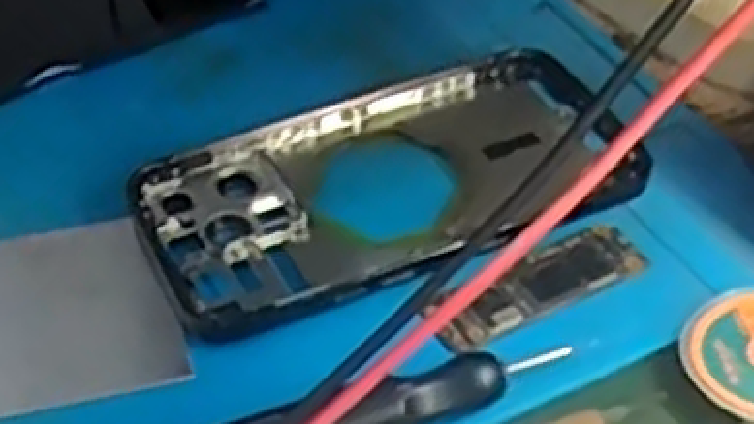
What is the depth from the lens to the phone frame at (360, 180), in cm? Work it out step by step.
Edges: (145, 251), (591, 98)
Actual size across the line of sight ≈ 14.0 cm
Size in pixels = √((591 − 145)² + (251 − 98)²) = 472 px
Focal length ≈ 1230 px
Depth = focal length × actual size ÷ size in pixels = 1230 × 14.0 ÷ 472 = 36.5 cm
